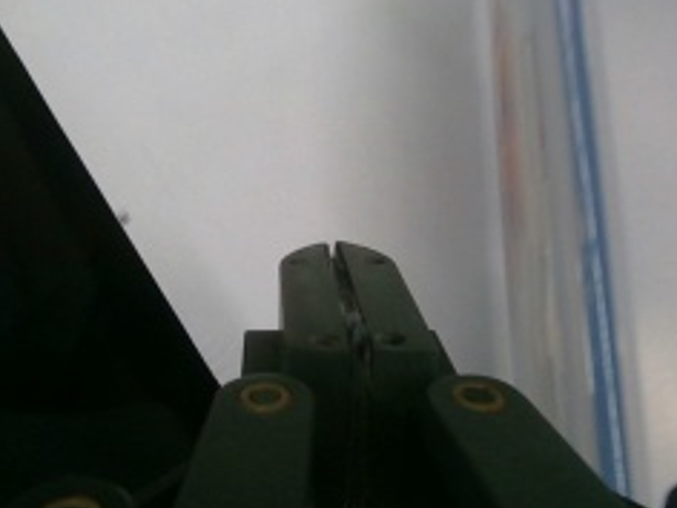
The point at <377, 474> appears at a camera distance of 8.0cm.
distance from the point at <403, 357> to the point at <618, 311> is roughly 11.0cm
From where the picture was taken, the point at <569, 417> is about 16.3cm away.
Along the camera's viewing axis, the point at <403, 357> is 8.0cm out.
